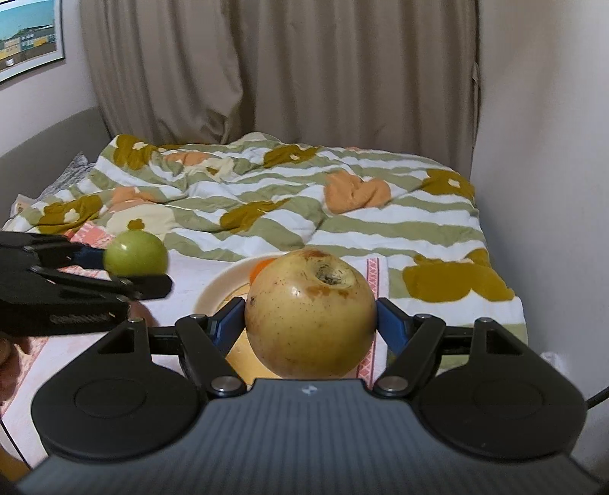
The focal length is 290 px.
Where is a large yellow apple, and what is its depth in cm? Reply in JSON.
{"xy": [310, 312], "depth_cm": 10.7}
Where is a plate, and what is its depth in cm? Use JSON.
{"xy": [213, 293], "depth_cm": 33.5}
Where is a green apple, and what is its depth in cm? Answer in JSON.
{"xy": [135, 253], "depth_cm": 17.7}
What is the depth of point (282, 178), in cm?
100.7
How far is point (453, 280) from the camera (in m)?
0.467
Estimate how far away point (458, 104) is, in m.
1.070
